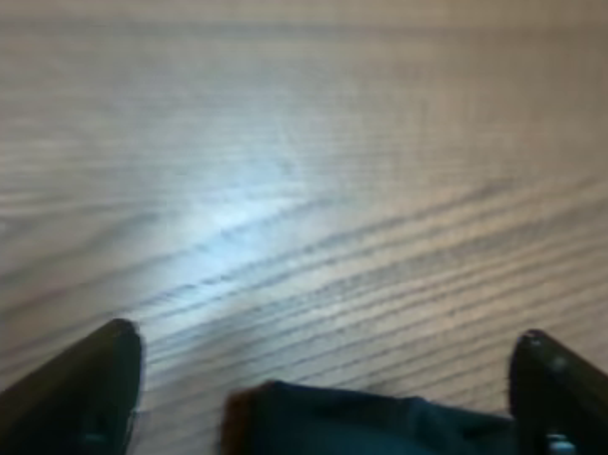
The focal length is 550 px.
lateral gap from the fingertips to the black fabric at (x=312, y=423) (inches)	0.3 left
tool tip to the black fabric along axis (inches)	3.6
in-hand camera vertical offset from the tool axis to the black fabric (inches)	5.4 down
